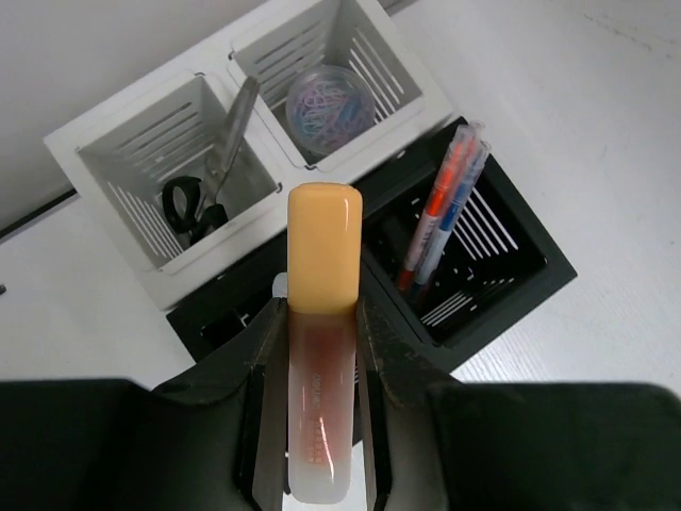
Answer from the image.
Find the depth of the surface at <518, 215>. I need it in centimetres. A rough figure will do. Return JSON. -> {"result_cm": 22}
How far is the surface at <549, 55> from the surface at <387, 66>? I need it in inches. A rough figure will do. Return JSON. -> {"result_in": 9}
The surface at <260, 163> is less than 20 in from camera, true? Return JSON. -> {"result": true}
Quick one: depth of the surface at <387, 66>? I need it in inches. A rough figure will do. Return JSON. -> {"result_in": 9}
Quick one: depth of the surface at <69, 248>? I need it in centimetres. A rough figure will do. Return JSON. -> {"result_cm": 33}
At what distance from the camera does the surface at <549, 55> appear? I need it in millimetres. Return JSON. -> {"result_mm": 371}
